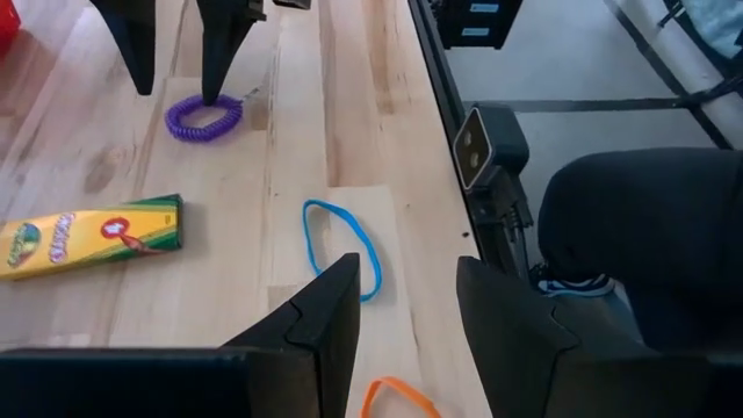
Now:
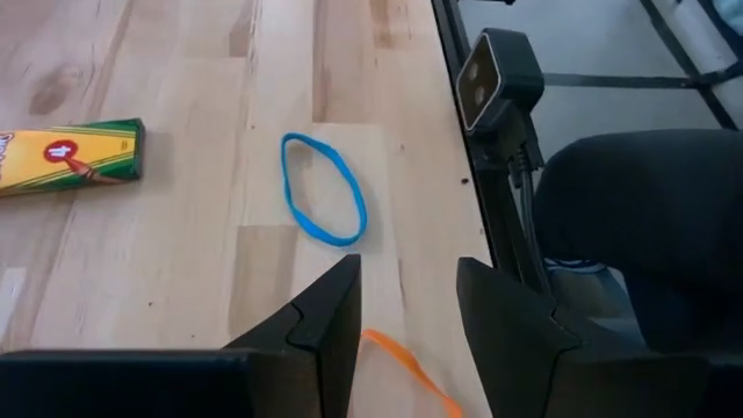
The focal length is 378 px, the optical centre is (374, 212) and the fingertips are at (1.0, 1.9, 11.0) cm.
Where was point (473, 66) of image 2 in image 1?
[467, 134]
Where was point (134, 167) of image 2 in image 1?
[177, 239]
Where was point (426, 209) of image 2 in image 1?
[433, 262]
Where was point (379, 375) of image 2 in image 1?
out of view
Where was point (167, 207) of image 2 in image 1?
[206, 273]
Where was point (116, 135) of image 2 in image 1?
[160, 210]
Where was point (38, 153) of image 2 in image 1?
[96, 231]
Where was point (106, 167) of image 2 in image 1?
[154, 241]
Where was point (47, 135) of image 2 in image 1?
[102, 214]
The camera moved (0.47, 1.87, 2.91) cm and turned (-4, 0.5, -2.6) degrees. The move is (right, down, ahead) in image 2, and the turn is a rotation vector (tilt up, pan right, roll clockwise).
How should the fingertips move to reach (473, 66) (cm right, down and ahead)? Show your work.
In image 1: (467, 134)
Lens distortion: small
With the camera's turn undone = (467, 134) rotated by (4, -0.5, 2.6) degrees = (469, 111)
Disparity in y = 111 − 66 = 45 px
Pixels from centre = 111 − 212 = -101 px
Depth = (focal length × move down − pixels from centre × move ahead) / disparity = (378 × 1.87 − (-101) × 2.91) / 45 = (706.86 − (-293.91)) / 45 = 1000.77 / 45 = 22.2 cm
Right of the camera = (x − centre x) × depth / focal length = (473 − 374) × 22.2 / 378 = 5.8 cm
Down from the camera = (y − centre y) × depth / focal length = (66 − 212) × 22.2 / 378 = -8.6 cm
Offset = (right, down, depth) − fingertips = (5.8, -8.6, 22.2) − (1.0, 1.9, 11.0) = (4.8, -10.5, 11.2) cm
Between the fingers? no
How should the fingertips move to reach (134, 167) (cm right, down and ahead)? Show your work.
In image 1: (177, 239)
Lens distortion: small
With the camera's turn undone = (177, 239) rotated by (4, -0.5, 2.6) degrees = (173, 204)
Disparity in x = 173 − 134 = 39 px
Pixels from centre = 173 − 374 = -201 px
Depth = (focal length × move right − pixels from centre × move ahead) / disparity = (378 × 0.47 − (-201) × 2.91) / 39 = (177.66 − (-584.91)) / 39 = 762.57 / 39 = 19.6 cm
Right of the camera ≈ -12.6 cm
Down from the camera ≈ -2.3 cm
Offset = (right, down, depth) − fingertips = (-12.6, -2.3, 19.6) − (1.0, 1.9, 11.0) = (-13.6, -4.2, 8.6) cm
Between the fingers? no
